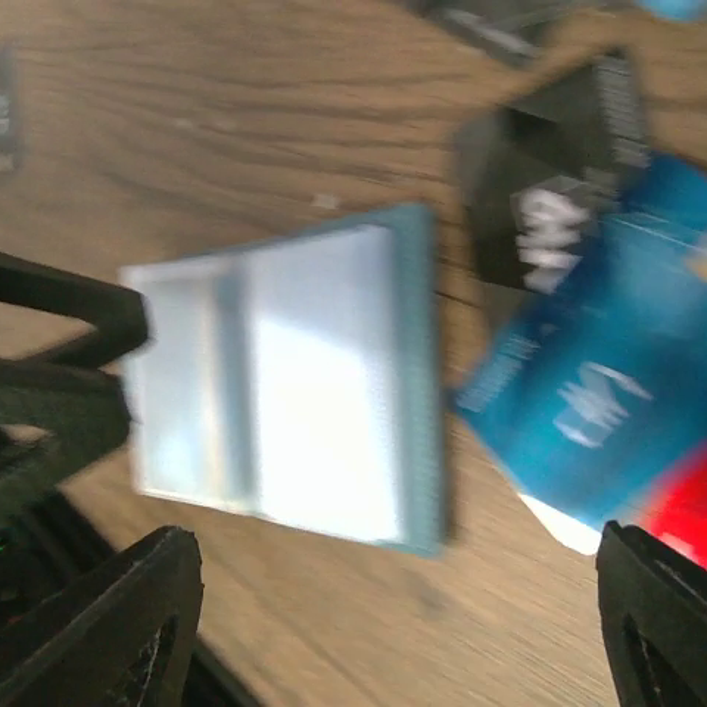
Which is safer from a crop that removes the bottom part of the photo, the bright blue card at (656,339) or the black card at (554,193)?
the black card
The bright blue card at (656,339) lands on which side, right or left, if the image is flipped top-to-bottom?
right
